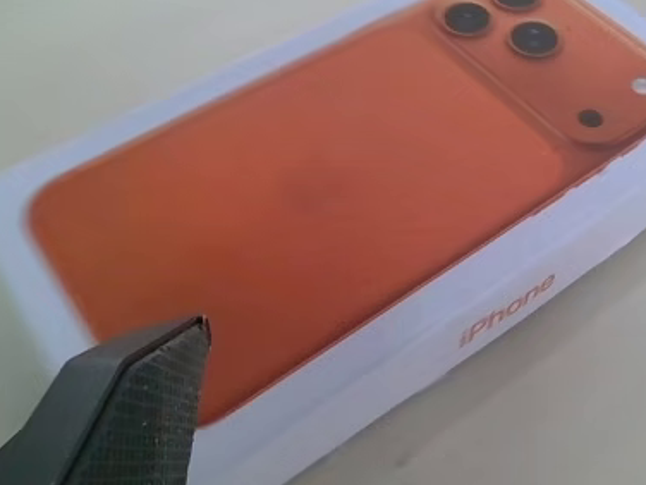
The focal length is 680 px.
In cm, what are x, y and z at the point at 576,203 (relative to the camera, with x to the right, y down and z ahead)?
(6.0, -0.9, 15.8)

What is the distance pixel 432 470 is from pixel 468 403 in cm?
1.9

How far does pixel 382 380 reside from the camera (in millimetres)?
141

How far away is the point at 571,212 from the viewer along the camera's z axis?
0.513 feet

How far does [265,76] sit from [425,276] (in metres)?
0.07

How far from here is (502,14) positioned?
19.9 cm

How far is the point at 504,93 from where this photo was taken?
0.18 meters

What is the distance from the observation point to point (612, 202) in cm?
15.9

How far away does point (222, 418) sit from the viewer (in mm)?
127

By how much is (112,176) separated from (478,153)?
8.9 centimetres

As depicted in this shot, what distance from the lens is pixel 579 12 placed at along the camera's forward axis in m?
0.20

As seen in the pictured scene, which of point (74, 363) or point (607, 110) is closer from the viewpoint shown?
point (74, 363)

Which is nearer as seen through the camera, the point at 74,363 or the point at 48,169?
the point at 74,363

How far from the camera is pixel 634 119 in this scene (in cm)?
17.3

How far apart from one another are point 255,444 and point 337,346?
0.082 feet

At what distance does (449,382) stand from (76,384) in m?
0.11

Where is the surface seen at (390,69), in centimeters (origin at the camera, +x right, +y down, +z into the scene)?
(1.9, -4.7, 18.7)

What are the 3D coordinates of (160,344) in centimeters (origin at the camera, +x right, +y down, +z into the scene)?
(-2.0, 1.3, 8.7)

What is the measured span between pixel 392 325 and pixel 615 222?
0.224 feet

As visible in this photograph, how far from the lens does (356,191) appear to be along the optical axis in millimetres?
162
